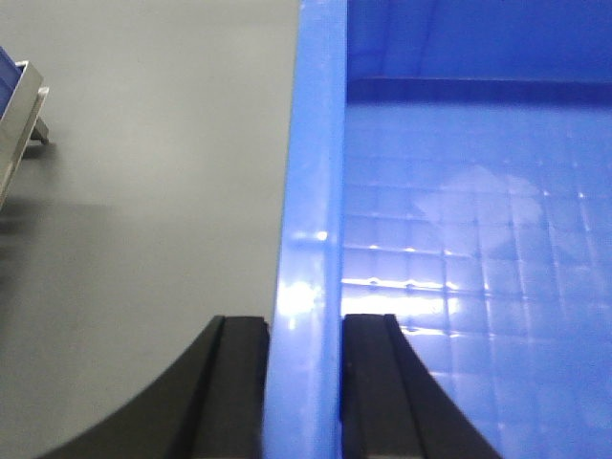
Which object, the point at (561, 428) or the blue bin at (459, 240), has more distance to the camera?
blue bin at (459, 240)

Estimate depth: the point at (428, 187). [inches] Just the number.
15.7

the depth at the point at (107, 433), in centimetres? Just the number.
7.0

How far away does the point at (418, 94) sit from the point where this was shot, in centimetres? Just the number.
63.7

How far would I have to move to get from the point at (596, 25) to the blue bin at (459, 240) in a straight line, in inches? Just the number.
13.6

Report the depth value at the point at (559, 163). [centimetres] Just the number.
43.6

